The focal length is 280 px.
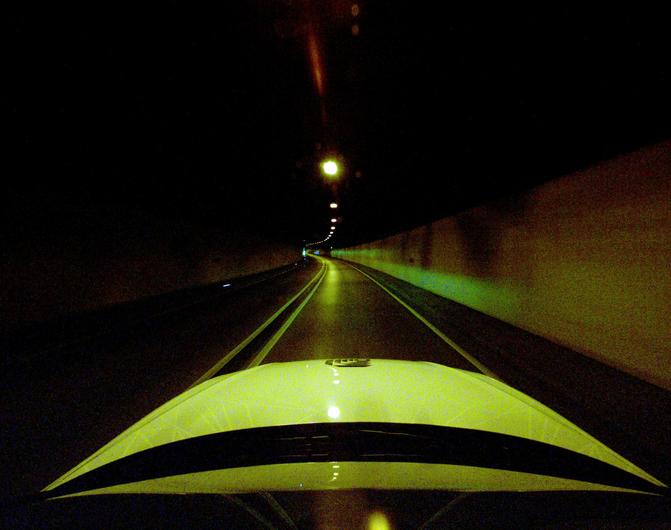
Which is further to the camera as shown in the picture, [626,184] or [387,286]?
[387,286]

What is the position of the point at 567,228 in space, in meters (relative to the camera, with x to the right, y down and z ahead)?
(3.54, -0.55, 4.08)

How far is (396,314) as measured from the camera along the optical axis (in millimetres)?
7002

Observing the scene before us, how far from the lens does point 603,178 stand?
3.47 m

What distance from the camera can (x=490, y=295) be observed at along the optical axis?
6.27 m

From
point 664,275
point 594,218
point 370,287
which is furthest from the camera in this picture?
point 370,287

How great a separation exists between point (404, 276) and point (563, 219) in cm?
1091

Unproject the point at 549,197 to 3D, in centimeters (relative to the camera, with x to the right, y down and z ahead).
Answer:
(356, -111, 444)

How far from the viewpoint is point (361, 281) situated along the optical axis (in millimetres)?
15607

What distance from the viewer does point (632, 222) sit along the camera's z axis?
123 inches

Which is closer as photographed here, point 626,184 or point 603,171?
point 626,184

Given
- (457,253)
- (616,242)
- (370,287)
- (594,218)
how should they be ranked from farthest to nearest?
(370,287), (457,253), (594,218), (616,242)

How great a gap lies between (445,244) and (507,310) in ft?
12.5

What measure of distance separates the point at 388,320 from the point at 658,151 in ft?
16.2

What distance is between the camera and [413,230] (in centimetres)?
1318

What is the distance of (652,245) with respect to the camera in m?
2.91

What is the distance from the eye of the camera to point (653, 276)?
2.91 meters

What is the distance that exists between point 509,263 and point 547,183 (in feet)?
5.60

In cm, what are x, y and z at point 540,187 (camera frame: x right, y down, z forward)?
(356, -132, 462)

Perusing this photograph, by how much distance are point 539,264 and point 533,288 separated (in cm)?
44

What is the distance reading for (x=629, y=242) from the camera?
3.16 m

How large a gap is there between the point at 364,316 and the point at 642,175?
5.27 metres
